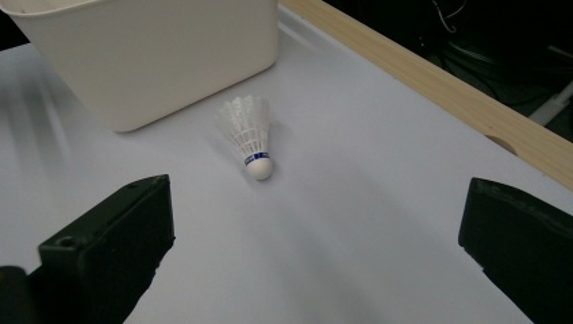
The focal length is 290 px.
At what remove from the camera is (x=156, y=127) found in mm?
351

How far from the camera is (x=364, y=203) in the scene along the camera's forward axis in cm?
28.3

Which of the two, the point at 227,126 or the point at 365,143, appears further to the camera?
the point at 365,143

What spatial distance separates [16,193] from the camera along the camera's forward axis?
0.987ft

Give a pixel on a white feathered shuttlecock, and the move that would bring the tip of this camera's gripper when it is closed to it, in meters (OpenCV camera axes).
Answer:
[249,135], offset (-0.045, -0.033, 0.180)

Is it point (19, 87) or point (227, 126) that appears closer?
point (227, 126)

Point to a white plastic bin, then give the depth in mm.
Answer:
[147,54], 288 mm

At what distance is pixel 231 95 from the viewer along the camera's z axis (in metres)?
0.382

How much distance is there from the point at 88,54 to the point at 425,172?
33.6cm

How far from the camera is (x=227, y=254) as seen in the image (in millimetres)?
257

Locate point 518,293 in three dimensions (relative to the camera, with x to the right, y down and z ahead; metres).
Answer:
(0.055, 0.031, 0.069)

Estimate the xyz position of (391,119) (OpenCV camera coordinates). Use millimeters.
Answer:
(125, -50, 349)

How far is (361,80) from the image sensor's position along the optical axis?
0.393m

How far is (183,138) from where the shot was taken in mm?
340

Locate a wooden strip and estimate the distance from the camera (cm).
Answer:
(433, 81), 42.0 cm

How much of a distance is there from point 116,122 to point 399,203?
30.9 centimetres

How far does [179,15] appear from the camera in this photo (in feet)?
0.913

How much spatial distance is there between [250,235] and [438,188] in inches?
7.44

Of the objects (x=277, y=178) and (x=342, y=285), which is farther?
(x=277, y=178)

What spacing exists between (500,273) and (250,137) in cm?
24.3
